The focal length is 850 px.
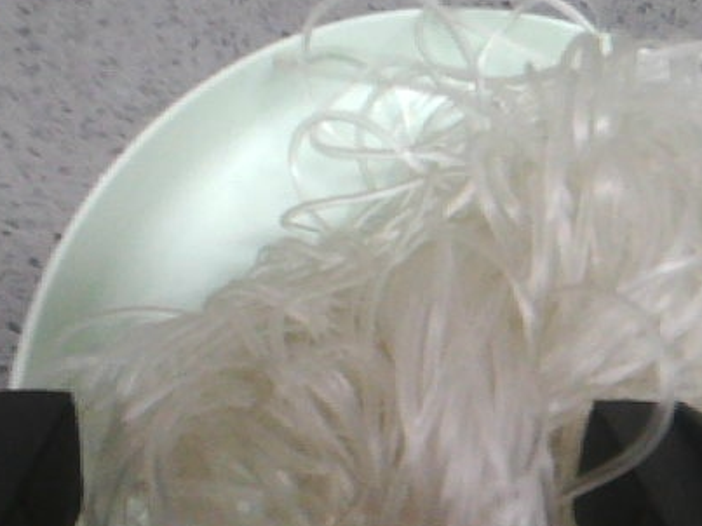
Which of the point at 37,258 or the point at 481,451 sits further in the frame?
the point at 37,258

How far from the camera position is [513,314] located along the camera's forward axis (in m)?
0.116

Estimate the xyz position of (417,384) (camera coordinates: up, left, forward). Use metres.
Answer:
(-0.016, -0.009, 0.110)

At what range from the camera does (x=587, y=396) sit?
11.3cm

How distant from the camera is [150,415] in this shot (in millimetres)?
124

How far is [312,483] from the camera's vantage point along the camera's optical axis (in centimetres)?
11.5

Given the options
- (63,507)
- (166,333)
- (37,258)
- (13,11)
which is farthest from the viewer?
(13,11)

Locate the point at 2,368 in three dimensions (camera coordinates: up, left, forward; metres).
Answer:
(-0.021, 0.070, 0.173)

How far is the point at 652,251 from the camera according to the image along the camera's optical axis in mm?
123

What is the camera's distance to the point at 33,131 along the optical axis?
193 mm

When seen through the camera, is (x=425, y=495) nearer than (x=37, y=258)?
Yes

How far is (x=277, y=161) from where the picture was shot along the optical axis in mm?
191

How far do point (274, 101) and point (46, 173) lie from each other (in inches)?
2.10

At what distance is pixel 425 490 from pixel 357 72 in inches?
4.41

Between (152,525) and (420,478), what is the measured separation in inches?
1.61

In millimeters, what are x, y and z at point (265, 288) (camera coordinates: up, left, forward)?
(-4, 13, 130)

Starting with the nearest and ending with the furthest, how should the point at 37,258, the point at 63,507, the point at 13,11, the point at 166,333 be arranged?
the point at 63,507
the point at 166,333
the point at 37,258
the point at 13,11

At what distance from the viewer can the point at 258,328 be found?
0.124 meters

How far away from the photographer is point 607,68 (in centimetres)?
13.6

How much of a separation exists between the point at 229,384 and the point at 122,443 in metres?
0.020

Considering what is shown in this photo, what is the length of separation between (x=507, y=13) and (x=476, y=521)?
0.414 feet

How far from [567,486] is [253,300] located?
0.051 meters

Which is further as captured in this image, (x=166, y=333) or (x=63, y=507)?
(x=166, y=333)
